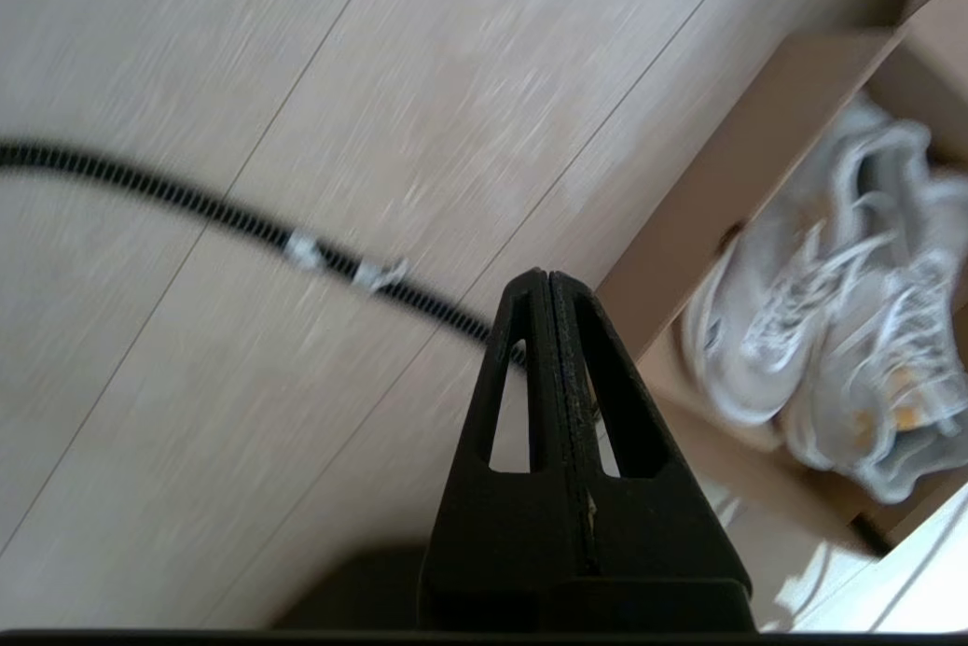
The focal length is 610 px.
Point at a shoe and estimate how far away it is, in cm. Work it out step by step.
Pixel: (781, 273)
Endpoints: (706, 402), (885, 114)
Size in pixels = sqrt((885 - 706)^2 + (402 - 114)^2) = 339 px
Actual size ≈ 27.2 cm
Depth = focal length * actual size / size in pixels = 610 * 27.2 / 339 = 48.9 cm
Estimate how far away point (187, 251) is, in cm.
49.1
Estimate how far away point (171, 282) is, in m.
0.500
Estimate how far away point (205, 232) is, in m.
0.485
